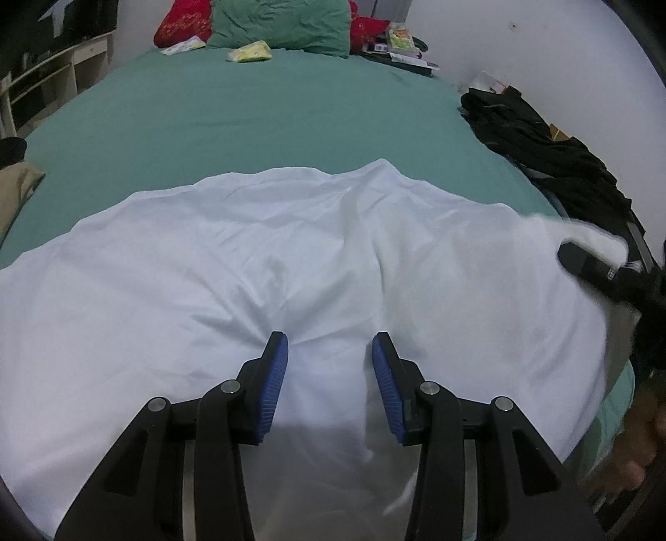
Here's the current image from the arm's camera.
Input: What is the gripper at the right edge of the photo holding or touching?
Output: It is holding the edge of a large white cloth.
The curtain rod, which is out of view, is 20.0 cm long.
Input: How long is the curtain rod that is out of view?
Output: 20.0 cm
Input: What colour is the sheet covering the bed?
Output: The sheet is green.
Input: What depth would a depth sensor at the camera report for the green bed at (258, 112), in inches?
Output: 11.0
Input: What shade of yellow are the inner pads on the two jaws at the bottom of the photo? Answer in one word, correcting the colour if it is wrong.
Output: Blue
